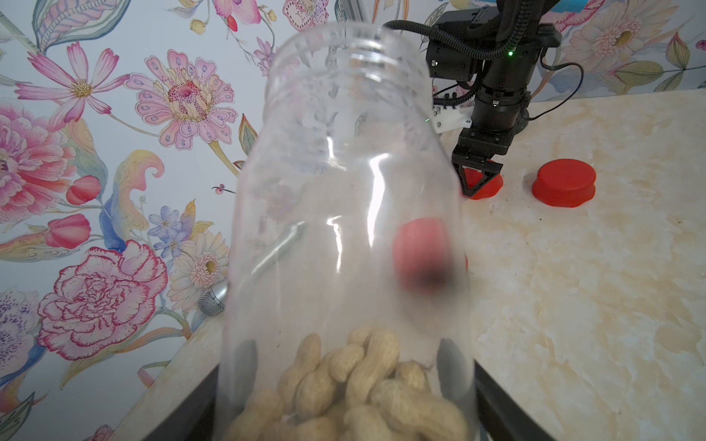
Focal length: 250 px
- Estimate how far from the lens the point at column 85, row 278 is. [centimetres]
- Around 34.0 centimetres.
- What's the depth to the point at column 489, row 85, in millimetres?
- Its depth is about 296 millimetres.
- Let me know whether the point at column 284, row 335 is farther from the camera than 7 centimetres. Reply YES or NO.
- YES
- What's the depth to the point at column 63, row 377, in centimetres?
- About 33.7 centimetres.
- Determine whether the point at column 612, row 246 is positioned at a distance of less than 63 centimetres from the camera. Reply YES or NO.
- YES
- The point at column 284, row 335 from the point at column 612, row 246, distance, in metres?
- I get 0.403 metres.
